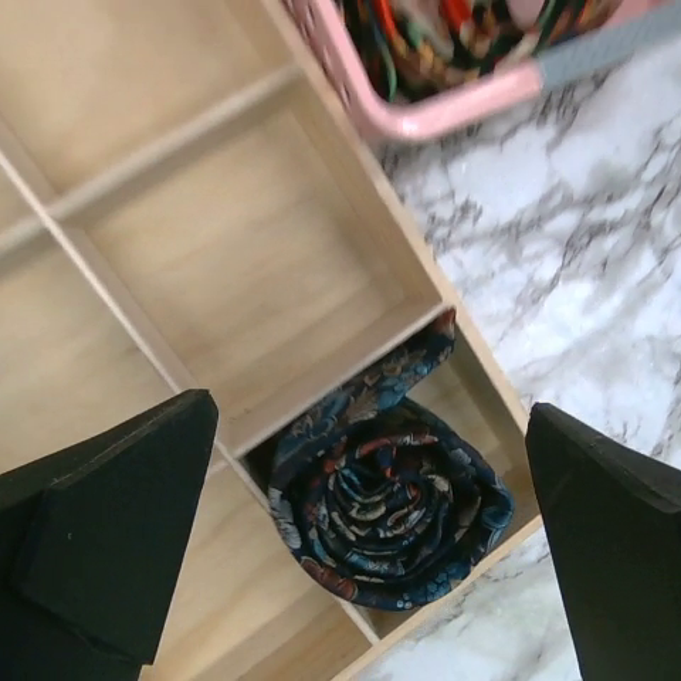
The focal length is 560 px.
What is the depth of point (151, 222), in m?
0.24
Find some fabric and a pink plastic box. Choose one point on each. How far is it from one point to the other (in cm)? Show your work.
Fabric: pixel (388, 507), depth ≈ 24.4 cm
Pink plastic box: pixel (640, 24), depth ≈ 20.4 cm
Offset across the image ≈ 21.2 cm
Depth offset = 24.4 - 20.4 = 4.0 cm
Straight-line distance = √(offset across the image² + depth offset²) = √(21.2² + 4.0²) = 21.6 cm
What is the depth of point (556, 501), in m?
0.12
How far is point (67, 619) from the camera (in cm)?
8.5
